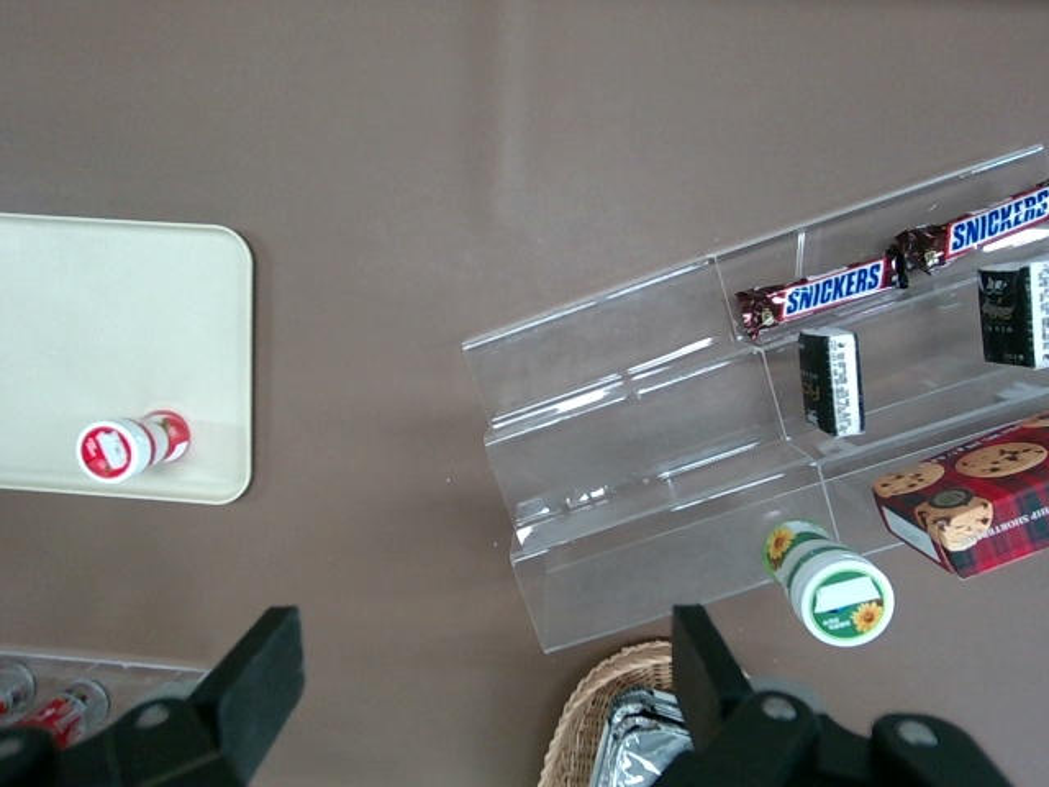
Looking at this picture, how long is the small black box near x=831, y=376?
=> 0.075 m
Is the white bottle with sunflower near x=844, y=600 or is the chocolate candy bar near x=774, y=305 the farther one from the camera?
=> the chocolate candy bar
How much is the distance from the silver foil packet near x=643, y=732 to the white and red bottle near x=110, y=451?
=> 0.493 m
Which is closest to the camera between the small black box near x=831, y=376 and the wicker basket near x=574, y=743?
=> the small black box
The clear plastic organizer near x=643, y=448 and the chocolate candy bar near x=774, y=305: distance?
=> 0.167 m
